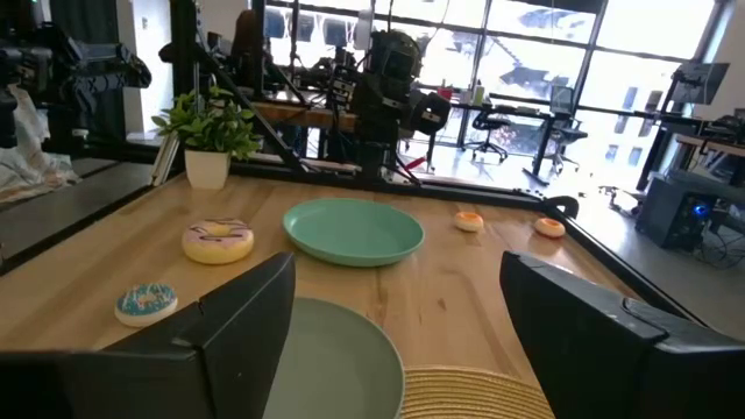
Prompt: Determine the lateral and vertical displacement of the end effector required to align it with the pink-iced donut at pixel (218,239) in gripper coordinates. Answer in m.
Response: 0.187m to the left and 0.132m down.

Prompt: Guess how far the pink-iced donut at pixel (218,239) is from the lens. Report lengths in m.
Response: Around 0.436m.

